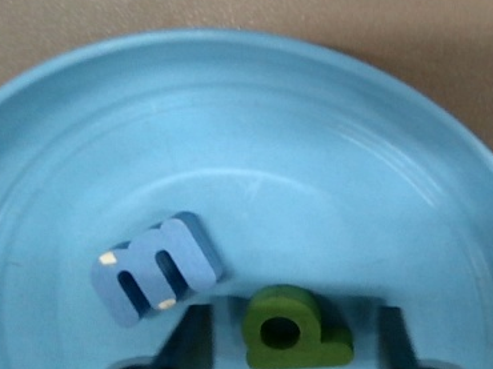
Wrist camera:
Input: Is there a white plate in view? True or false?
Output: False
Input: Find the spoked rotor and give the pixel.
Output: I don't see any spoked rotor in this image.
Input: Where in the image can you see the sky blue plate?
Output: (335, 137)
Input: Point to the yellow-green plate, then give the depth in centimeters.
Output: I'd need a view that shows the yellow-green plate, and this one doesn't.
